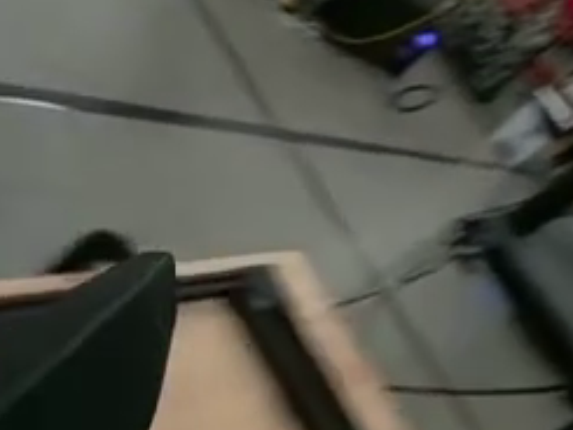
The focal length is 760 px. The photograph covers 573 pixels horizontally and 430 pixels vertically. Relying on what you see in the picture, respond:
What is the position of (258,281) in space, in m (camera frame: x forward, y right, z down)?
(0.821, -0.028, 0.070)

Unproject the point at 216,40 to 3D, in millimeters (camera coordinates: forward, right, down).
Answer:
(3605, -330, -834)

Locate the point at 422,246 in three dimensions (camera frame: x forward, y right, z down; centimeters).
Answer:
(380.1, 68.8, 15.6)

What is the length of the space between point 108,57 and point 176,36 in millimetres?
571

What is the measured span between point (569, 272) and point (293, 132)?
2.413 meters

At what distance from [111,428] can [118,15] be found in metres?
3.163

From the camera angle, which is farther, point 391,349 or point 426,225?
point 426,225

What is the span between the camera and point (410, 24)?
16.791 ft

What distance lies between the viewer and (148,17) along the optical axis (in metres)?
3.242

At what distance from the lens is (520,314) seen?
1126mm

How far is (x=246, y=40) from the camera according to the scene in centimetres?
387.4

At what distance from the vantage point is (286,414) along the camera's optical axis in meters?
0.745

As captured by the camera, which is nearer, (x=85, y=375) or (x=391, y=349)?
(x=85, y=375)

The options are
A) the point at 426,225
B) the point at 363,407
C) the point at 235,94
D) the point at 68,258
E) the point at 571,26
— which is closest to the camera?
the point at 68,258

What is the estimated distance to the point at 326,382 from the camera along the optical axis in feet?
2.632

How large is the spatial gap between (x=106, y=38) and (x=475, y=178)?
3114 mm

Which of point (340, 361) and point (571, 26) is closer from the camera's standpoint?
point (340, 361)

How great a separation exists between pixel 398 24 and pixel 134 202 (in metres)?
3.204

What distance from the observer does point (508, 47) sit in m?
5.643

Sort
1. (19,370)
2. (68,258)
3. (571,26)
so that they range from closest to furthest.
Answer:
(19,370) → (68,258) → (571,26)

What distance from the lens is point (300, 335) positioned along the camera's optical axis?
0.816 m

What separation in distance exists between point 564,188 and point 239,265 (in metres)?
0.603

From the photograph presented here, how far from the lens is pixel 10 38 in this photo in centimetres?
246.3
